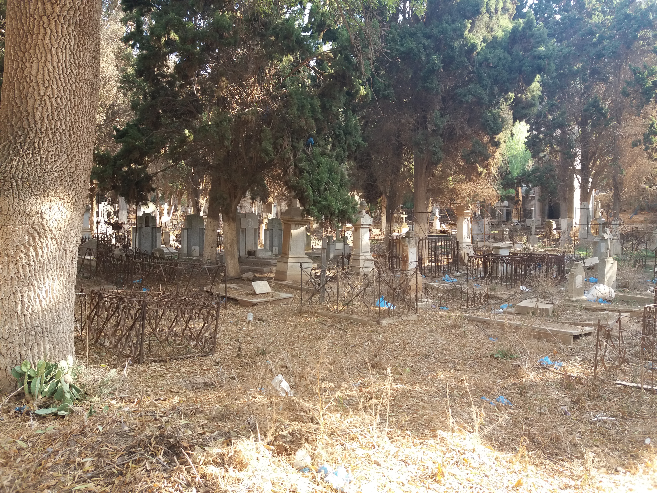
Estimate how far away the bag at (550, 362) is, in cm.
579.8
